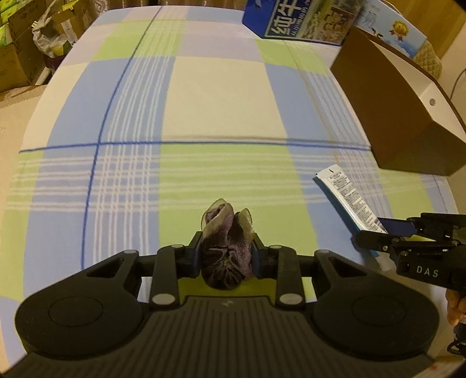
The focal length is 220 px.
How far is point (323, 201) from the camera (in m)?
0.226
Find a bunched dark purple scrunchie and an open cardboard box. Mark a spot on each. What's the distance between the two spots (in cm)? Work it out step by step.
Bunched dark purple scrunchie: at (226, 256), depth ≈ 13.1 cm
Open cardboard box: at (401, 116), depth ≈ 21.7 cm
Offset in the image plane ≈ 27.6 cm
Depth offset = 21.7 - 13.1 = 8.6 cm
Distance = √(offset in the image plane² + depth offset²) = √(27.6² + 8.6²) = 28.9 cm
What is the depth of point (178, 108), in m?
0.245
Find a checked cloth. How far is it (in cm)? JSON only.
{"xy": [221, 101], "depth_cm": 26.2}
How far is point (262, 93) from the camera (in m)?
0.286
